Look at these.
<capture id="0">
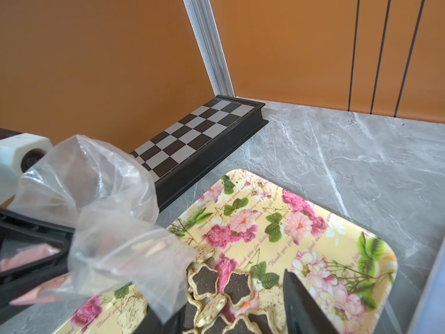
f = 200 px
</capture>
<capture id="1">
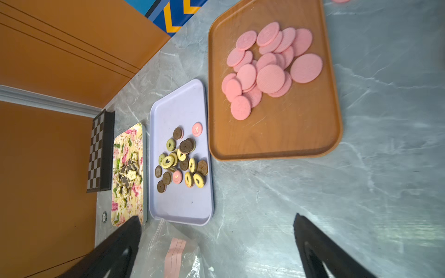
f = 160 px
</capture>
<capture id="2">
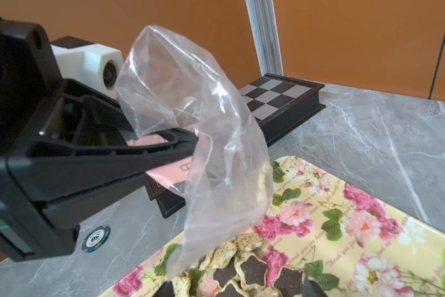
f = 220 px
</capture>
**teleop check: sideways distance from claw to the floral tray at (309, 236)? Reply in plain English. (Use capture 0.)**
Estimate: 8 cm right.

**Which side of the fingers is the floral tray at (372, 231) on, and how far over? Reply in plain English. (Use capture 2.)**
Probably 12 cm right.

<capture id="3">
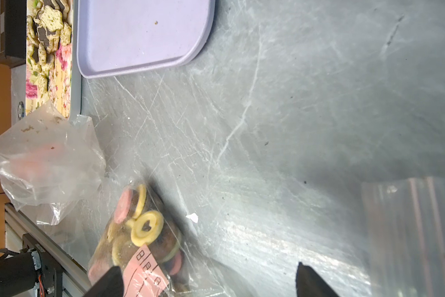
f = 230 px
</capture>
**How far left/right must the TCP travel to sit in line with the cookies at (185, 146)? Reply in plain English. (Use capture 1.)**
Probably 8 cm left.

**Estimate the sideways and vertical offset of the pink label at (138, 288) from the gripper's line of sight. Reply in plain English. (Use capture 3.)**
Correction is 6 cm left and 8 cm down.

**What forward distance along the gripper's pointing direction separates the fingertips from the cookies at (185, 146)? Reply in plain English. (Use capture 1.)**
Around 25 cm forward.

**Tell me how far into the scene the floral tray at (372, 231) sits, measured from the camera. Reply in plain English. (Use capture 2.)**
It's 20 cm away.

